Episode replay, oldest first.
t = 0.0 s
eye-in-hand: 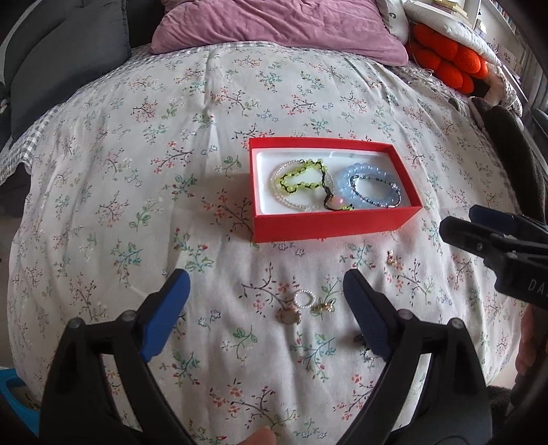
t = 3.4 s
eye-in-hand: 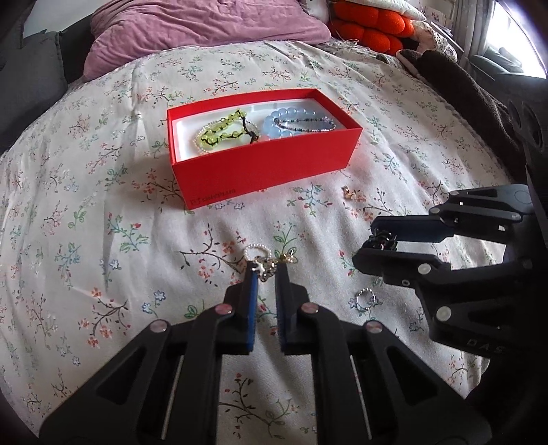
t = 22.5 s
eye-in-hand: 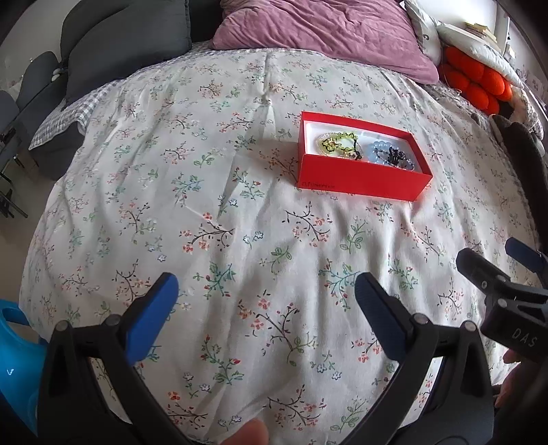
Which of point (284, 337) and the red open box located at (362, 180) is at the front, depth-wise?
point (284, 337)

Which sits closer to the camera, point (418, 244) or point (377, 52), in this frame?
point (418, 244)

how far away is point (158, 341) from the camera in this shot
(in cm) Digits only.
16

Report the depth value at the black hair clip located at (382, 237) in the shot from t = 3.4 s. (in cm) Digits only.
12

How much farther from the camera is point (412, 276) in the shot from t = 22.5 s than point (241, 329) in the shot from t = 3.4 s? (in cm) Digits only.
12

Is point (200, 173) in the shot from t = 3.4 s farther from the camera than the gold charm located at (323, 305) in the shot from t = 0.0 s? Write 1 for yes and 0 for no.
0

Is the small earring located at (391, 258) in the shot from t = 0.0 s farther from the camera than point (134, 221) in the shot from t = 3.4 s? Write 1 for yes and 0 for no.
1

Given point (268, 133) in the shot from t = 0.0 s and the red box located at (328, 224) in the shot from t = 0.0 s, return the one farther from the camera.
point (268, 133) in the shot from t = 0.0 s

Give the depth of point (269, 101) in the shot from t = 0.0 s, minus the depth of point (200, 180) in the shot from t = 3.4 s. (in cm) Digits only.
14

